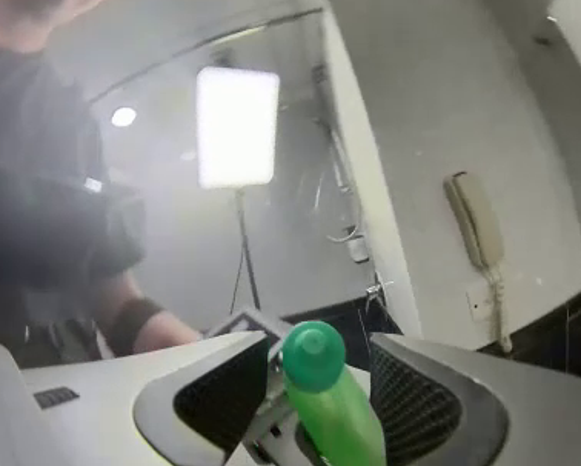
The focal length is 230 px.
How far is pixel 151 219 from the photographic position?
137.1 centimetres

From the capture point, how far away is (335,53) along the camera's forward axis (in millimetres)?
585

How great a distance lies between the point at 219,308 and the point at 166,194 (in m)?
0.741

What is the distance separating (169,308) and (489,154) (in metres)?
1.677

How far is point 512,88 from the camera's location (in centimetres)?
40.0

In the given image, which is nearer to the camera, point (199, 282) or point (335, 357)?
point (335, 357)

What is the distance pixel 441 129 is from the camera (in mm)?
447

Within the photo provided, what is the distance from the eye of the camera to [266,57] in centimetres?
93.5

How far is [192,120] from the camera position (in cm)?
125.4

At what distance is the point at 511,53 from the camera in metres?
0.393

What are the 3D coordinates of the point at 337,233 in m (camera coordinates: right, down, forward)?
(0.223, 0.002, 1.092)

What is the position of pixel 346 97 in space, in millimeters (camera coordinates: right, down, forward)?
(164, -415, 624)

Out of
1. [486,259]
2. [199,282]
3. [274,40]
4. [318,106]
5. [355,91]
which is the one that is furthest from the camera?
[199,282]

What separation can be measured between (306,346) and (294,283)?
3.755 feet

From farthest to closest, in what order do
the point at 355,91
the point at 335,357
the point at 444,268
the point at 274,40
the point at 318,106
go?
the point at 318,106 > the point at 274,40 > the point at 355,91 > the point at 444,268 > the point at 335,357

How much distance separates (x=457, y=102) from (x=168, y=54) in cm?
110.4

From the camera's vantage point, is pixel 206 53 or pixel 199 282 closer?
pixel 206 53

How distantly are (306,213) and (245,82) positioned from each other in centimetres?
66.0

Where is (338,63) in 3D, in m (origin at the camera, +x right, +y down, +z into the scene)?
(0.136, -0.518, 0.592)

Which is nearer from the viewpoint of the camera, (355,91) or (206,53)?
(355,91)

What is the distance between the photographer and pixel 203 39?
0.754 metres

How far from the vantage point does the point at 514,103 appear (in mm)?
402

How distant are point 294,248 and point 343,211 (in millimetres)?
321
